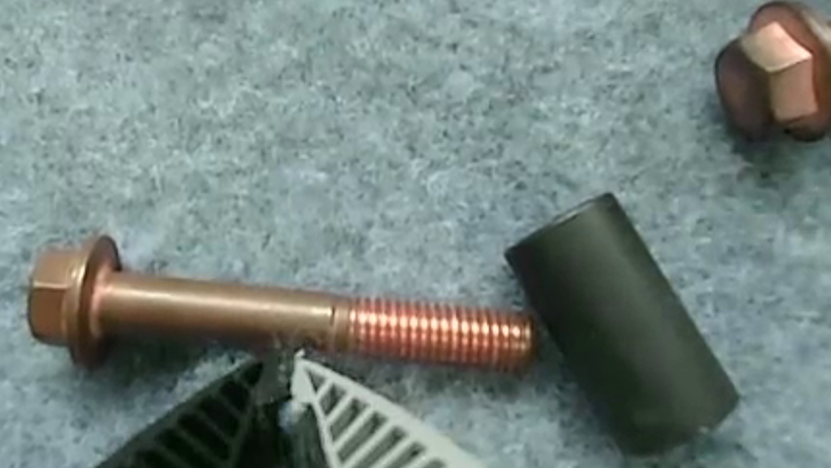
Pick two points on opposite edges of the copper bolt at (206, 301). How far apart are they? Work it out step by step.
Physical span ≈ 6.4 cm
Edge pixels: (30, 298), (462, 306)
Apparent span = sqrt((462 - 30)^2 + (306 - 298)^2) = 432 px
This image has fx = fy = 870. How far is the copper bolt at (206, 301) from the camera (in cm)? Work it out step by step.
Distance = focal length * physical span / apparent span = 870 * 6.4 / 432 = 12.9 cm
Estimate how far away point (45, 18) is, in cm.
14.8
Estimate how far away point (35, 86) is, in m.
0.15
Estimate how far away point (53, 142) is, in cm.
14.6
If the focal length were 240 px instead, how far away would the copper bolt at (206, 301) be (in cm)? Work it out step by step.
Distance = focal length * physical span / apparent span = 240 * 6.4 / 432 = 3.6 cm
